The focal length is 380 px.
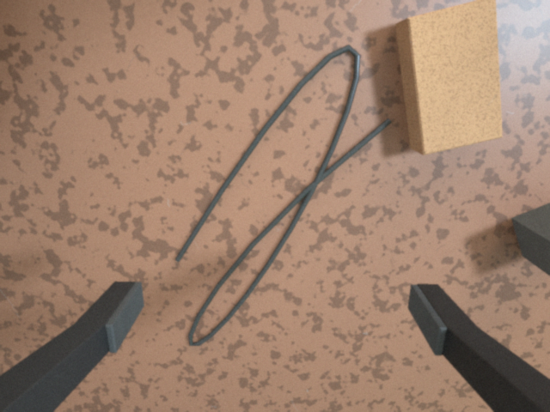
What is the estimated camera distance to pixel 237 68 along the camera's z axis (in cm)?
21.4

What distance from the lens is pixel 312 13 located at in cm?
20.5

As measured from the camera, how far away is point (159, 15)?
0.674 feet

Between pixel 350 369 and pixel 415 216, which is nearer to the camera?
pixel 415 216

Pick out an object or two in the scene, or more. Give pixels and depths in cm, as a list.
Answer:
- box (451, 76): 19.3 cm

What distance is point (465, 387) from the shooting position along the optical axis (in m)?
0.283

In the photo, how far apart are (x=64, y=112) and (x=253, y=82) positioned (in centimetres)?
11.2

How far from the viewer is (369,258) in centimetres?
25.1

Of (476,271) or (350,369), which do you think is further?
(350,369)

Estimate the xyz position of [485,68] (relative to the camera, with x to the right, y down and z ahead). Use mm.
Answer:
(106, -70, 192)

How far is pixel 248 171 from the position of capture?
0.232 m

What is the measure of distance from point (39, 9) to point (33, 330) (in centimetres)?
21.0

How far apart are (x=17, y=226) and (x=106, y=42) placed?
0.432 ft

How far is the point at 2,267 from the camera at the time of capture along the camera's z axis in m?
0.255

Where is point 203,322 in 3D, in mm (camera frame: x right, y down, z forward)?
(-50, 82, 267)

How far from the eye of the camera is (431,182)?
0.234 metres

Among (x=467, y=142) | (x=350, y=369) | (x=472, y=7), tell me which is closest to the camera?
(x=472, y=7)

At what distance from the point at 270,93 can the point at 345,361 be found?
19.5cm
